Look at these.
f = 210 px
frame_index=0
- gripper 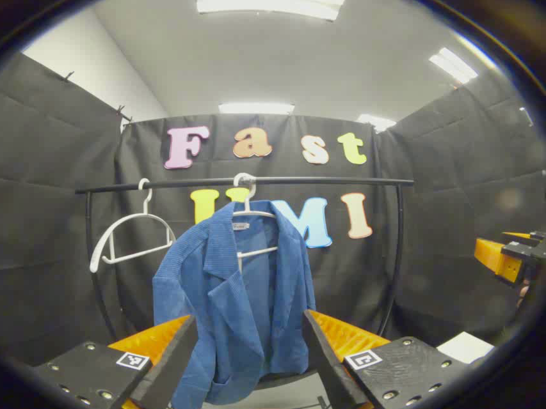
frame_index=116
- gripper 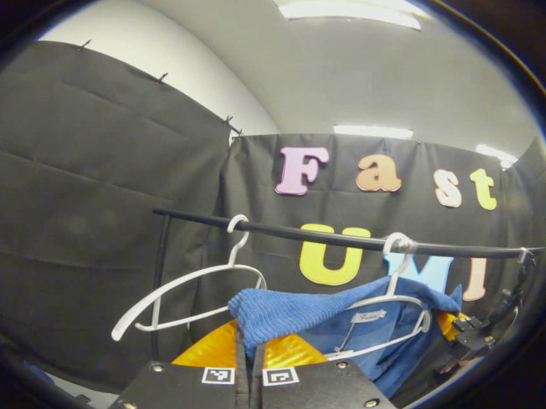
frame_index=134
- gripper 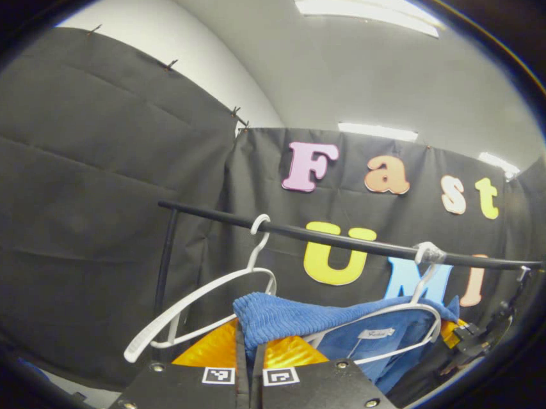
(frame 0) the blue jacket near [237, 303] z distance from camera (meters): 0.35
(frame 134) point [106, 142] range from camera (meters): 0.58
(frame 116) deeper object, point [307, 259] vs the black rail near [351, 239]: point [307, 259]
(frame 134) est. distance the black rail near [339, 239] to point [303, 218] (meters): 0.79
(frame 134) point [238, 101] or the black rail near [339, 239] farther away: point [238, 101]
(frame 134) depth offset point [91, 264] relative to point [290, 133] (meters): -0.74
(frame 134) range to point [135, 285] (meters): 0.69
